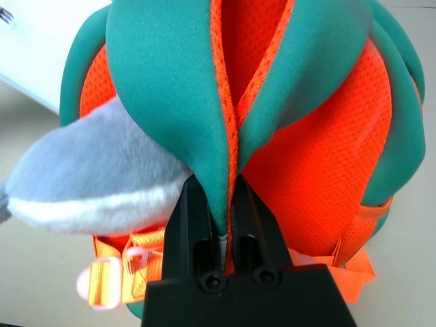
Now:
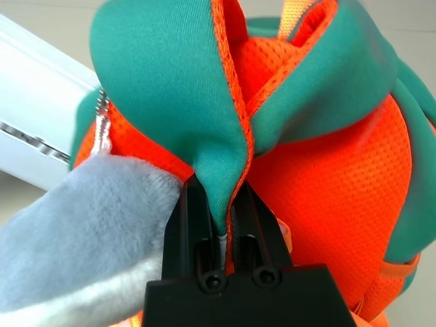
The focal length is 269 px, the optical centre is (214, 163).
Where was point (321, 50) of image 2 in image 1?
moved
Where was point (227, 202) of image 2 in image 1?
moved
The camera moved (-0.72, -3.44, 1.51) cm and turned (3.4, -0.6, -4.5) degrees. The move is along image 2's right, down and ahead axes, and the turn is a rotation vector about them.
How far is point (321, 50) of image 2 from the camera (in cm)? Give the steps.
In image 1: it moved, so can't triangulate
Estimated depth ~ 9.1 cm
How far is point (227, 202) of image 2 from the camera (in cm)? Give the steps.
In image 1: it moved, so can't triangulate
Estimated depth ~ 9.9 cm
